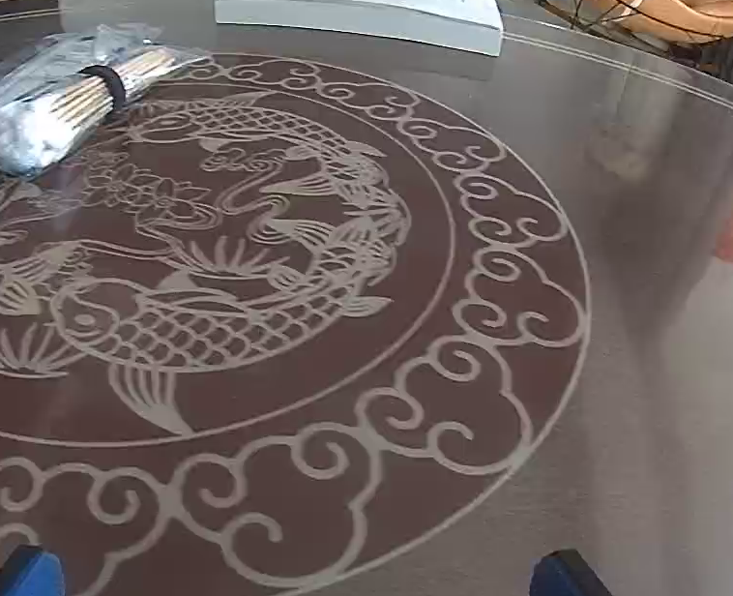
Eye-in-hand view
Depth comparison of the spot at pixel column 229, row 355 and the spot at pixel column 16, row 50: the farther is the spot at pixel column 16, row 50.
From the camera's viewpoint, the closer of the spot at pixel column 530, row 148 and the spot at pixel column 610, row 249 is the spot at pixel column 610, row 249.
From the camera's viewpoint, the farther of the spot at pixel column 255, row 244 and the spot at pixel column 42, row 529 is the spot at pixel column 255, row 244.
